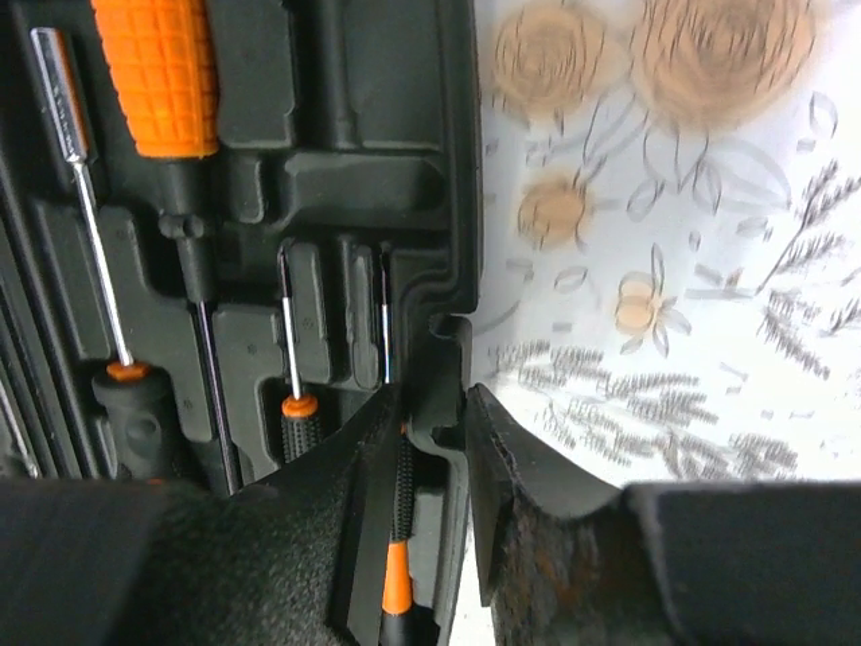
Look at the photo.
how far is the thin steel shaft seen at (55, 70) off the gripper centerline, left or right?

left by 10.3 cm

what is distance of the thin steel shaft seen at (55, 70) to the camera

14.2 cm

